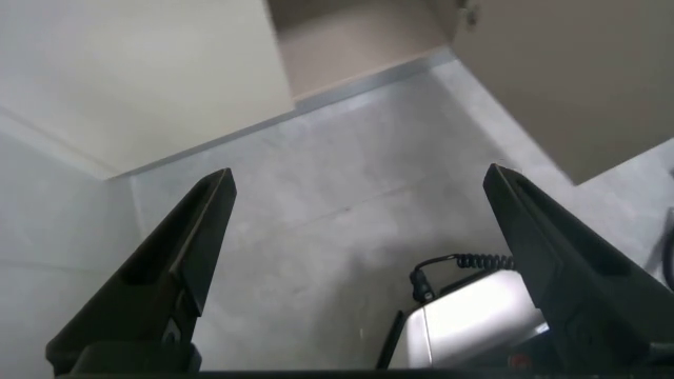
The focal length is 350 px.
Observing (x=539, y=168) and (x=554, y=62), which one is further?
(x=539, y=168)

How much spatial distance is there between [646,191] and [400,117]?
0.573 metres

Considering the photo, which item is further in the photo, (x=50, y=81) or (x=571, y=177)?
(x=571, y=177)

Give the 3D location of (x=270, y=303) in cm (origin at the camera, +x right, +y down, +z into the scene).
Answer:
(-13.5, 22.7, 70.8)

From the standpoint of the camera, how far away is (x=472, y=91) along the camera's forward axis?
2.658 feet

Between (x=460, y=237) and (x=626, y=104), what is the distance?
36.9 cm

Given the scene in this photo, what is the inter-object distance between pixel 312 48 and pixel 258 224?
1.298ft

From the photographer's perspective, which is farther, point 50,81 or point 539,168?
point 539,168

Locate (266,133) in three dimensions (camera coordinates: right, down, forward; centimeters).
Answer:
(-15.7, -13.7, 78.8)

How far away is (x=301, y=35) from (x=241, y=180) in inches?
13.50

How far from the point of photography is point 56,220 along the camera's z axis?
0.573m

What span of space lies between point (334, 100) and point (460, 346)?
55.8 cm

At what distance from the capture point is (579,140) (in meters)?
0.568

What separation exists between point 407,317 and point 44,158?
0.636 m

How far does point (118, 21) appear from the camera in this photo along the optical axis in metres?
0.409

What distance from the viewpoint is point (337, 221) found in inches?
29.19

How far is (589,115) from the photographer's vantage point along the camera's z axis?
1.748ft

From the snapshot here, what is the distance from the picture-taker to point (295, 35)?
2.453 feet

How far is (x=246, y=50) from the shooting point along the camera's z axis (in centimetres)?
53.1

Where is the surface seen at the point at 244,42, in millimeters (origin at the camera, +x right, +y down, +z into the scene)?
(-136, -225, 514)

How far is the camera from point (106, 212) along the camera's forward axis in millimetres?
688
